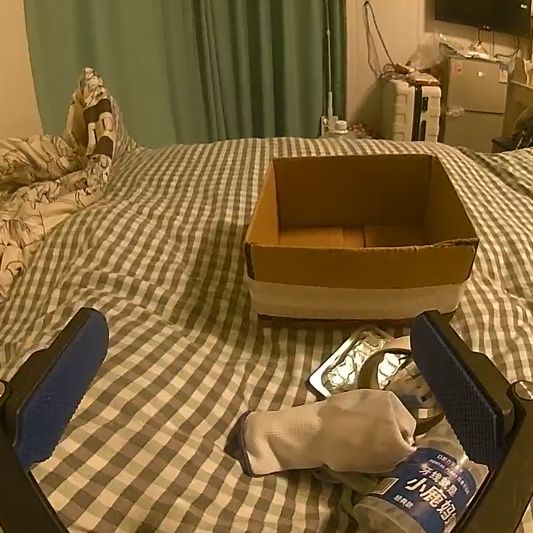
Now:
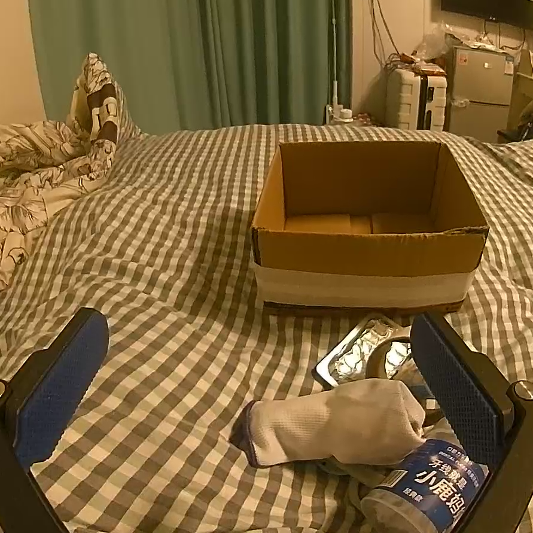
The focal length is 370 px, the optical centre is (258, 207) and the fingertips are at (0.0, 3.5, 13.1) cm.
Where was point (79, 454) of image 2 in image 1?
[78, 463]
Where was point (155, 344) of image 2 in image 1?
[151, 357]
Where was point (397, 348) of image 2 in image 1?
[389, 359]
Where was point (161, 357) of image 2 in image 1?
[157, 369]
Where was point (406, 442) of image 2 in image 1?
[397, 451]
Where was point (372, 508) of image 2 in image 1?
[365, 514]
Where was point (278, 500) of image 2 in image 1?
[272, 507]
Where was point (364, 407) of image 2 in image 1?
[355, 417]
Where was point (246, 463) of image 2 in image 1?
[240, 471]
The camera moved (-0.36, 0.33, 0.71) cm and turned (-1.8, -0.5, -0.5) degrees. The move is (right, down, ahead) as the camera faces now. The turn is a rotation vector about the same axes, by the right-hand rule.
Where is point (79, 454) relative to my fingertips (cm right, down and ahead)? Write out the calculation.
Match in image 1: (78, 463)
Lens distortion: too large to triangulate
Depth by eye ~ 15.1 cm
Right of the camera ~ -9.8 cm
Down from the camera ~ 13.5 cm
From the fingertips = (right, down, depth) - fingertips = (-9.8, 13.5, 15.1) - (0.0, 3.5, 13.1) = (-9.8, 10.0, 2.0) cm
Is that point where the fingertips would close? no
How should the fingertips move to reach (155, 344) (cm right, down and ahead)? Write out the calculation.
Match in image 1: (151, 357)
Lens distortion: too large to triangulate
Depth by eye ~ 26.0 cm
Right of the camera ~ -7.8 cm
Down from the camera ~ 10.4 cm
From the fingertips = (right, down, depth) - fingertips = (-7.8, 10.4, 26.0) - (0.0, 3.5, 13.1) = (-7.8, 6.9, 12.9) cm
Is that point where the fingertips would close? no
